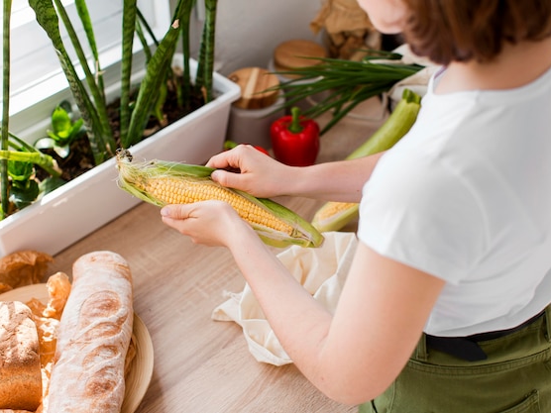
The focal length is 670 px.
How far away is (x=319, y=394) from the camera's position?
100 cm

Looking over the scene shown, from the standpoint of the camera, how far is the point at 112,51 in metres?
1.36

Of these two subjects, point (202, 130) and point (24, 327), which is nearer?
point (24, 327)

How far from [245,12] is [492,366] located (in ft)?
3.14

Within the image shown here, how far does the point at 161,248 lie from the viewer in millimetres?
1239

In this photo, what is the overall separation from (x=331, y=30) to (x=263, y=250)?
0.88 metres

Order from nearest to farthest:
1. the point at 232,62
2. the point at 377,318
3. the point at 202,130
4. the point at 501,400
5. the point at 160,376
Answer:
1. the point at 377,318
2. the point at 501,400
3. the point at 160,376
4. the point at 202,130
5. the point at 232,62

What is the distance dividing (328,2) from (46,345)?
0.96m

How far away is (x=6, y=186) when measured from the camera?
1.07m

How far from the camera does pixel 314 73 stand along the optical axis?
139 centimetres

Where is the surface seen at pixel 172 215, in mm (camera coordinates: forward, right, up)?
(925, -141, -12)

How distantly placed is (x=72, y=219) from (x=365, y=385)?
0.70 meters

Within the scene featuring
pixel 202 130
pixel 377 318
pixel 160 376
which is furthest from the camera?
pixel 202 130

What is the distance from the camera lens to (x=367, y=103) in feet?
5.07

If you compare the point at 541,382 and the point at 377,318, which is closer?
the point at 377,318

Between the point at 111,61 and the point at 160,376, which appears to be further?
the point at 111,61

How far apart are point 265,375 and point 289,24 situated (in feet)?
3.00

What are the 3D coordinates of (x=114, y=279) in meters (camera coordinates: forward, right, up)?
(1.03, -0.25, -0.11)

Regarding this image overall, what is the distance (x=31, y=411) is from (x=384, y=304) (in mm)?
589

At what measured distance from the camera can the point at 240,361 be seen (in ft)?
3.46

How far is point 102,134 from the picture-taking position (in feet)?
3.95

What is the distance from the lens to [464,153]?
55 centimetres

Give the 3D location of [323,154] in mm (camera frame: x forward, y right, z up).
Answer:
(1467, 105, 114)
